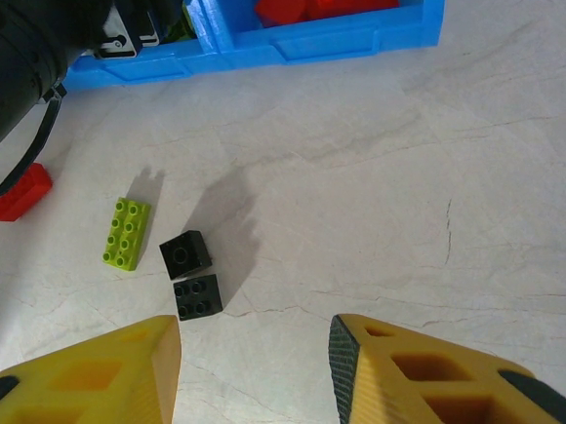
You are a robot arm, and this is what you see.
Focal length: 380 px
If a cloth is pulled across the picture starting from the right edge, which gets covered first: the lime green brick at x=129, y=224 or the red lego at x=10, y=207? Answer: the lime green brick
In a mirror-image copy of the picture, is the red lego at x=10, y=207 farther left than the lime green brick at x=129, y=224? Answer: no
